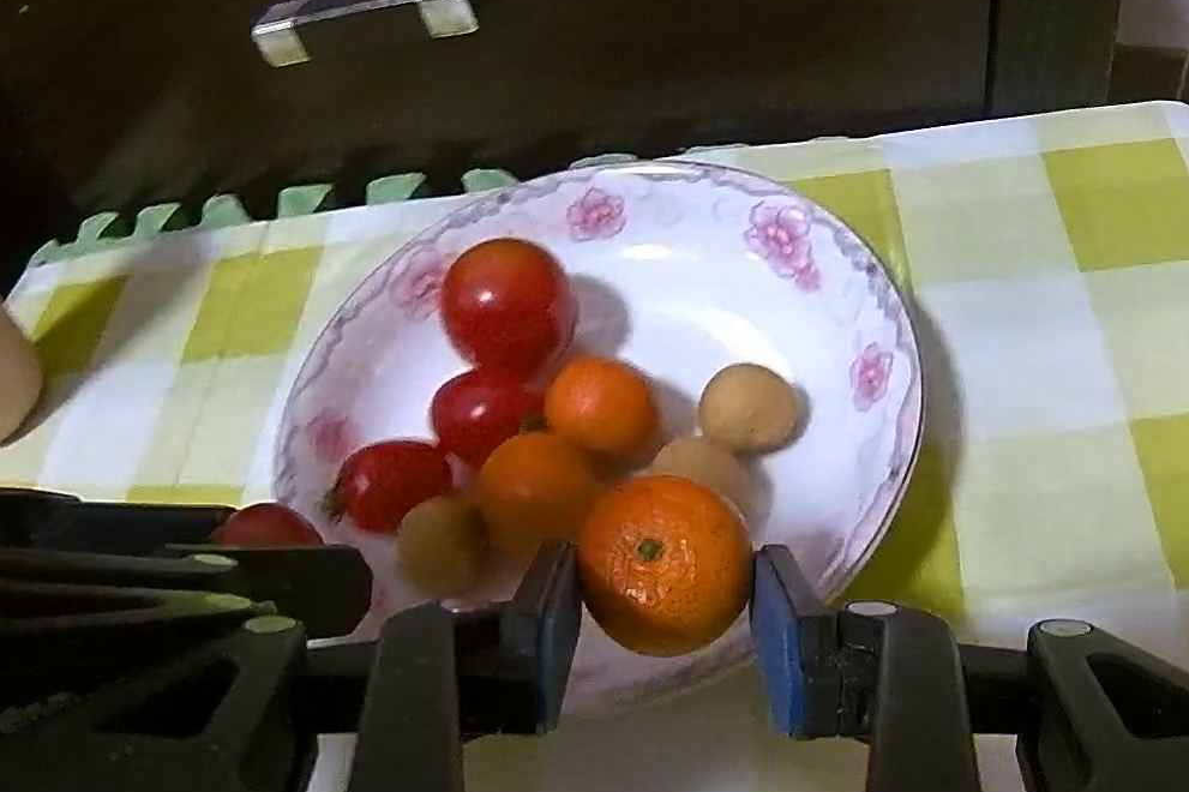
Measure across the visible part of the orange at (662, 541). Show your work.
Actual size ~ 3.0 cm
Edges: (649, 474), (685, 654)
Size in pixels = sqrt((685 - 649)**2 + (654 - 474)**2) = 184 px
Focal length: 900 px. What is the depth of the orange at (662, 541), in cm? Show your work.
Depth = focal length * actual size / size in pixels = 900 * 3.0 / 184 = 14.7 cm
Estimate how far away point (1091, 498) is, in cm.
22.3
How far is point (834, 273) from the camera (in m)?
0.257
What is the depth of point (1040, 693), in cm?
8.2
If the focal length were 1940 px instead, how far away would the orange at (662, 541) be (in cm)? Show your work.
Depth = focal length * actual size / size in pixels = 1940 * 3.0 / 184 = 31.6 cm
